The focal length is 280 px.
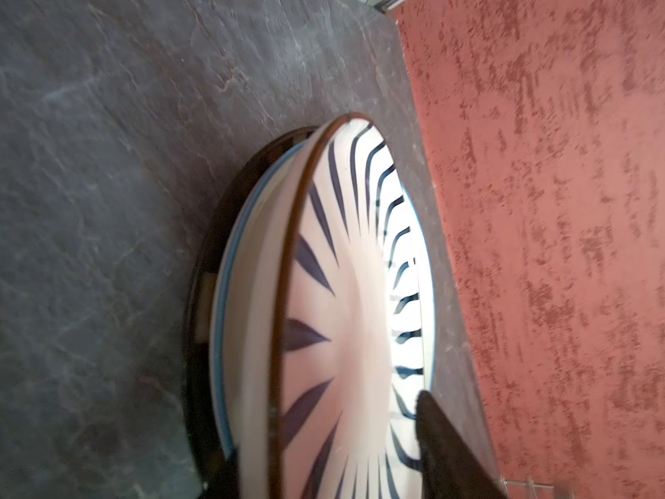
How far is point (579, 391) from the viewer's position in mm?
393

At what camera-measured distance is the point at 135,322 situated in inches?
4.21

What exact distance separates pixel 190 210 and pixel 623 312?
0.483 meters

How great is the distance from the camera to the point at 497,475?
492 millimetres

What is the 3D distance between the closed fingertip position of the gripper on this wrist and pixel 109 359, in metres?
0.082

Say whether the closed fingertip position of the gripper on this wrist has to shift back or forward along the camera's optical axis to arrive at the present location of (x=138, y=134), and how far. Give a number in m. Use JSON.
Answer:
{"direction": "forward", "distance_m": 0.020}

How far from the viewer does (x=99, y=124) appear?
106 millimetres

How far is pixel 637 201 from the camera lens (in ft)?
0.946

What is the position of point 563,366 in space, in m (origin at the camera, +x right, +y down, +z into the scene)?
(0.344, 0.163, 0.395)

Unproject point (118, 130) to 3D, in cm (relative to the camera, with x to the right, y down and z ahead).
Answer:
(-7.9, -4.1, 11.0)

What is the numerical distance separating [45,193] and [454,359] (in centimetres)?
40.9

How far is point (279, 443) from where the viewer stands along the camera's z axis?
2.50 inches

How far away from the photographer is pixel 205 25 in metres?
0.142

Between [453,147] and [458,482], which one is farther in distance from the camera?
[453,147]

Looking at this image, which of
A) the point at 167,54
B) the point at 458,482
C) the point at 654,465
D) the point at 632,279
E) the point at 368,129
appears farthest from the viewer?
the point at 654,465

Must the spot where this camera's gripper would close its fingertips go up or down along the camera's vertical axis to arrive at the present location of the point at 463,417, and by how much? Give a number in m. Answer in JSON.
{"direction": "down", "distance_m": 0.166}

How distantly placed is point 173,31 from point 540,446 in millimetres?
685

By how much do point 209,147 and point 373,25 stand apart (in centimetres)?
25.3

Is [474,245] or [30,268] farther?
[474,245]

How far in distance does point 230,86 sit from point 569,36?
0.354 metres

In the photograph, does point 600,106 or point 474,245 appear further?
point 474,245

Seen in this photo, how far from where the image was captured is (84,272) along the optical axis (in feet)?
0.323

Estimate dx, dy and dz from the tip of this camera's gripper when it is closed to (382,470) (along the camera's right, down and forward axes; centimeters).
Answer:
(2.4, 6.8, 6.5)

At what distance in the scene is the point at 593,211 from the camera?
0.313 metres

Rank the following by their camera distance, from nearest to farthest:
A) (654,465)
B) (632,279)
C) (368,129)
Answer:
(368,129) < (632,279) < (654,465)

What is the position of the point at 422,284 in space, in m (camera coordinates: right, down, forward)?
(0.077, 0.028, 0.234)

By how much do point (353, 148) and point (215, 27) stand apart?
0.089m
